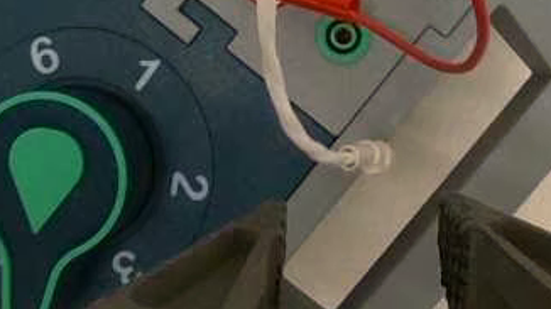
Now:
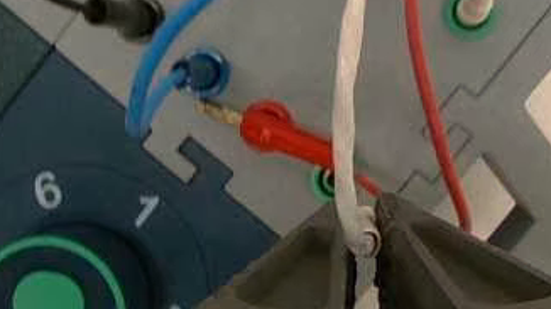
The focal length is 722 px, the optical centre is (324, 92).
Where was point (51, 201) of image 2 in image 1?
[48, 67]
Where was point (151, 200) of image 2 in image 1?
[151, 63]
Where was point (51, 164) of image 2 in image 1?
[47, 28]
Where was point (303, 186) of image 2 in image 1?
[310, 43]
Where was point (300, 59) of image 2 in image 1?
out of view
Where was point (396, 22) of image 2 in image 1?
out of view
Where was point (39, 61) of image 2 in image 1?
out of view
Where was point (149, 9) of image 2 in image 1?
out of view
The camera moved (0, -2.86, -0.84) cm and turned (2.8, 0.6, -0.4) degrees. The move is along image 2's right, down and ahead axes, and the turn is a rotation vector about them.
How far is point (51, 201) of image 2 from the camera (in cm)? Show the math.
Match in image 1: (48, 67)
Lens distortion: small
Corrected for the turn = (48, 67) rotated by (-2.8, -0.6, 0.4) degrees = (40, 100)
Disparity in y = 100 - 201 = -101 px
Pixels from centre = 100 - 92 = 8 px
Depth = (focal length * move down - pixels from centre * move ahead) / disparity = (722 * (-2.86) - 8 * (-0.84)) / (-101) = (-2064.92 - (-6.72)) / (-101) = -2058.2 / (-101) = 20.4 cm
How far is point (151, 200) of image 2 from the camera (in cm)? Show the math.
Match in image 1: (151, 63)
Lens distortion: small
Corrected for the turn = (151, 63) rotated by (-2.8, -0.6, 0.4) degrees = (143, 97)
Disparity in y = 97 - 200 = -103 px
Pixels from centre = 97 - 92 = 5 px
Depth = (focal length * move down - pixels from centre * move ahead) / disparity = (722 * (-2.86) - 5 * (-0.84)) / (-103) = (-2064.92 - (-4.2)) / (-103) = -2060.72 / (-103) = 20.0 cm
